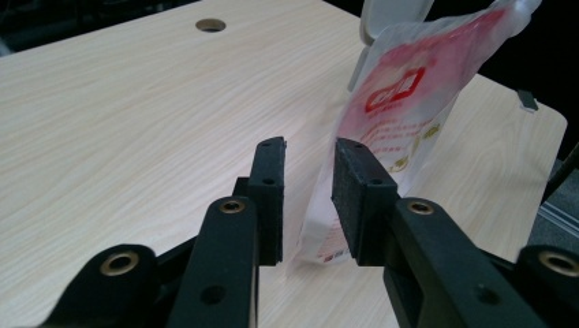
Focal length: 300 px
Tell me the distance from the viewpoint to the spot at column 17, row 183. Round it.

The spot at column 17, row 183 sits about 27 cm away.

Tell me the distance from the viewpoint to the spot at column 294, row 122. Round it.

The spot at column 294, row 122 sits about 36 cm away.

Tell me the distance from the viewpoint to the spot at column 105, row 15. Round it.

The spot at column 105, row 15 sits about 109 cm away.

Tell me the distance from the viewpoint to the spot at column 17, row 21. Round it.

The spot at column 17, row 21 sits about 146 cm away.

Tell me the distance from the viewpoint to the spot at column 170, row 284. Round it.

The spot at column 170, row 284 sits about 7 cm away.

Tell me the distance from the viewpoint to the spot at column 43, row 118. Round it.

The spot at column 43, row 118 sits about 32 cm away.

